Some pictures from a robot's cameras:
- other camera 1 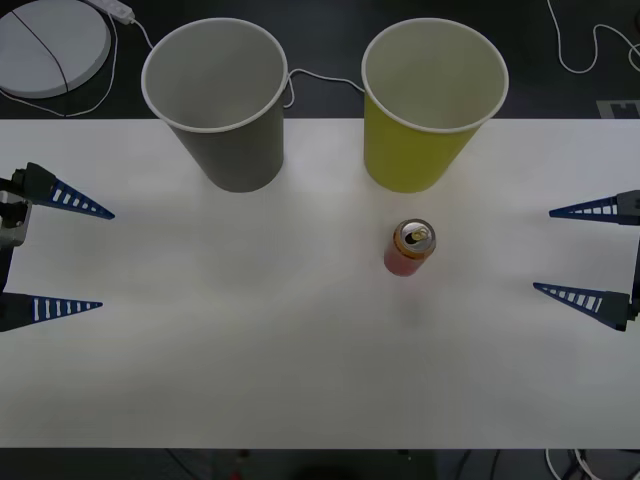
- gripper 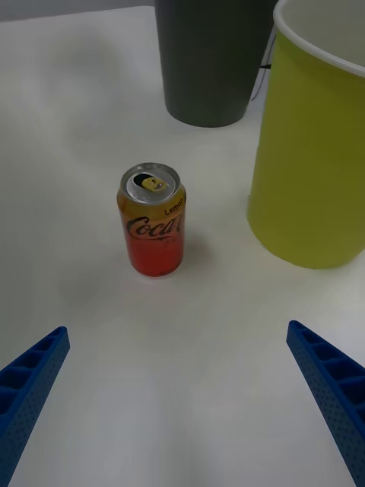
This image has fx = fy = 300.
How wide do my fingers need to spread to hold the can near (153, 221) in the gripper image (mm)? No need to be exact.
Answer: 60 mm.
